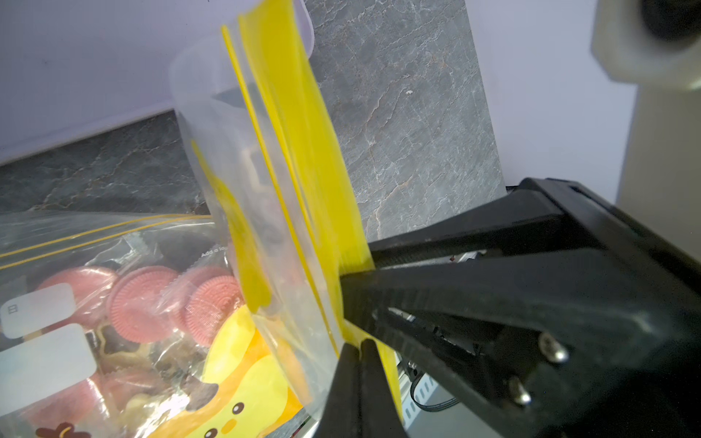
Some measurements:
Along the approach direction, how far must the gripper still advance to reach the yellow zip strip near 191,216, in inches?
about 4.3 in
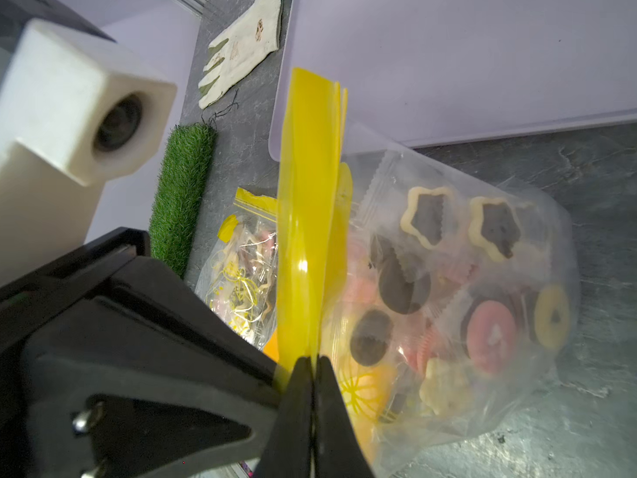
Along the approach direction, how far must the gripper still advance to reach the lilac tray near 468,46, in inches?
about 8.3 in
